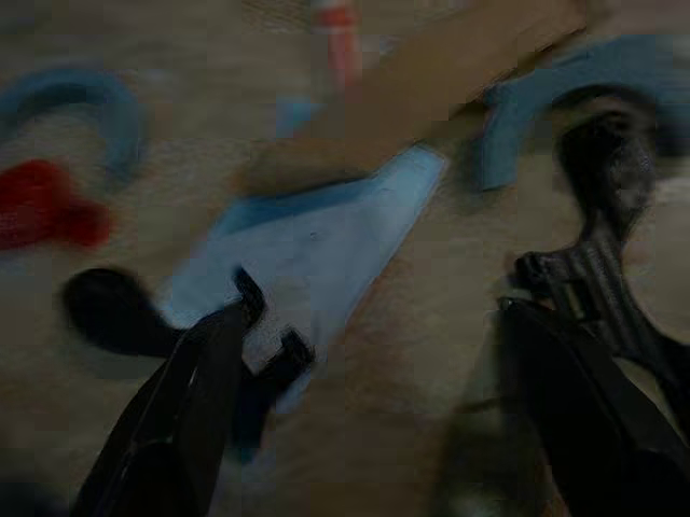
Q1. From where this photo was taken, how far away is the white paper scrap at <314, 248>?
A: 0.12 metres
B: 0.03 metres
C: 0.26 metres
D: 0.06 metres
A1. A

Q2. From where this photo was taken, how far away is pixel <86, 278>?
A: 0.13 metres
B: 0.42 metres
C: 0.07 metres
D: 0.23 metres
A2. A

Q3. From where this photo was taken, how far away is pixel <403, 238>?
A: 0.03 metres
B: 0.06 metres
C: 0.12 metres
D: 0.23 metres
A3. C

